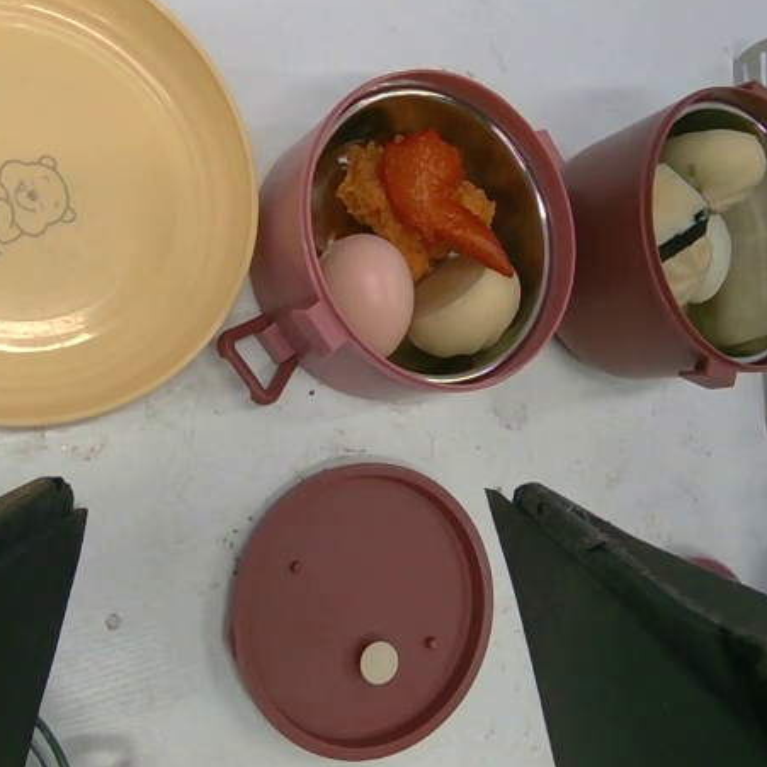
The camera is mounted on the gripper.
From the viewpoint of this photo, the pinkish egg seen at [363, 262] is 13.2 inches away.
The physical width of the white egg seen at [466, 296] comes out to 1.8 inches.
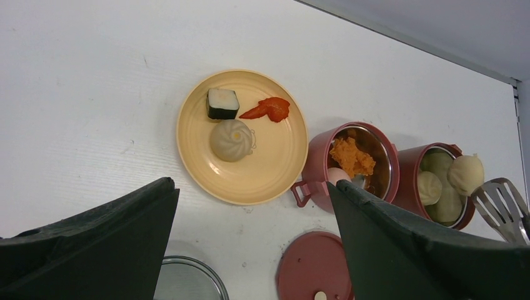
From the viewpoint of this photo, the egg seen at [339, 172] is 16.6 inches away.
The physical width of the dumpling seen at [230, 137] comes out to 2.3 inches.
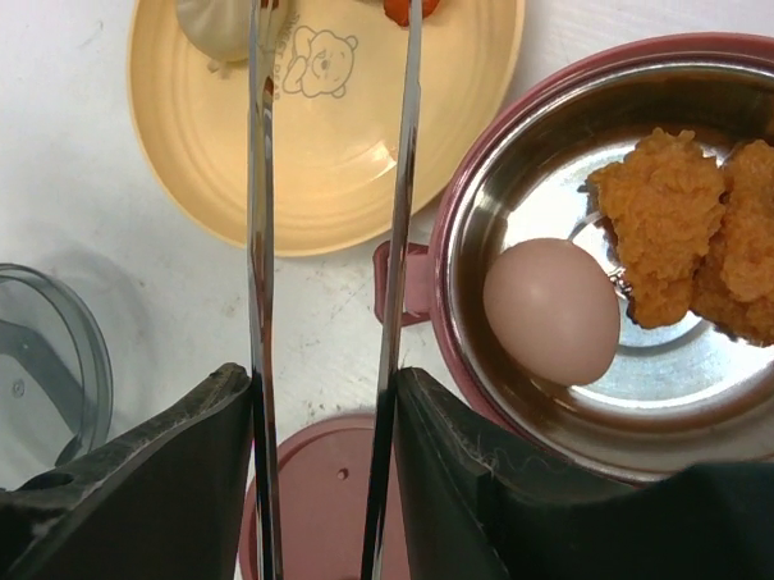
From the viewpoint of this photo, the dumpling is 10.4 inches away.
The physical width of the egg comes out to 1.7 inches.
